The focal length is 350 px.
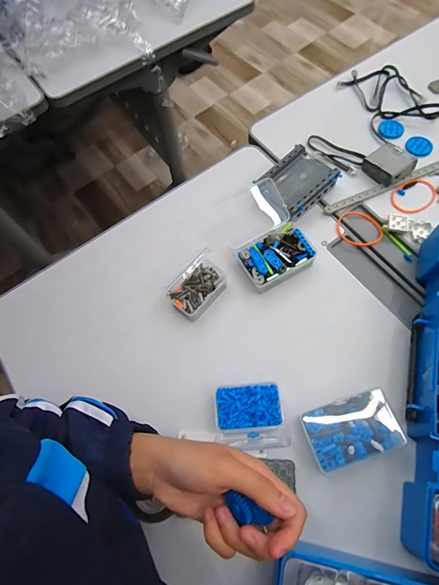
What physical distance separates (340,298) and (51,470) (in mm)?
369

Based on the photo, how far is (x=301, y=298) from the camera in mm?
465

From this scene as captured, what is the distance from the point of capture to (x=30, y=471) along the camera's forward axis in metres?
0.227

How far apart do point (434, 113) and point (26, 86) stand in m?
0.728

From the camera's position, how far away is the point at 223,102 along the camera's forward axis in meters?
1.518

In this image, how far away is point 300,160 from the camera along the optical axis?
0.518 meters

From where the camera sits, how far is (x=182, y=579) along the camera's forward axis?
35.4 centimetres

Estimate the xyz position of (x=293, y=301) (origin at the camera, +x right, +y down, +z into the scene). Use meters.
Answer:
(0.098, 0.011, 0.463)

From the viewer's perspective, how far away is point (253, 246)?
473 millimetres

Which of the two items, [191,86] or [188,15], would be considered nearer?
[188,15]

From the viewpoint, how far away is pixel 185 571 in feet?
1.171

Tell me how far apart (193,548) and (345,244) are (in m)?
0.415

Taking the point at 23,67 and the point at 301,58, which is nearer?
the point at 23,67

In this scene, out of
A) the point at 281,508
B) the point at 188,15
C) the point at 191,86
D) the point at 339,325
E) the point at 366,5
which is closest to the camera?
the point at 281,508

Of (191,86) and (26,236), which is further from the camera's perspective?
(191,86)

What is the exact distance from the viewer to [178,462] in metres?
0.281

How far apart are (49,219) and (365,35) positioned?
161.8 cm

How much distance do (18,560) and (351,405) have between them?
32.7cm

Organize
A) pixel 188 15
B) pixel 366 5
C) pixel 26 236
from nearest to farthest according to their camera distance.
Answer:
1. pixel 188 15
2. pixel 26 236
3. pixel 366 5

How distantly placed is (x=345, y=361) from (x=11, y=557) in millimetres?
363

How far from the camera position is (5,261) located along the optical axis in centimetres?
119.6

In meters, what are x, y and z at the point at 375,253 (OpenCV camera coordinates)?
(0.218, -0.054, 0.491)

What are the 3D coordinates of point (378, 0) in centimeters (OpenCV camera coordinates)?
(78.5, -144.1, 172.8)
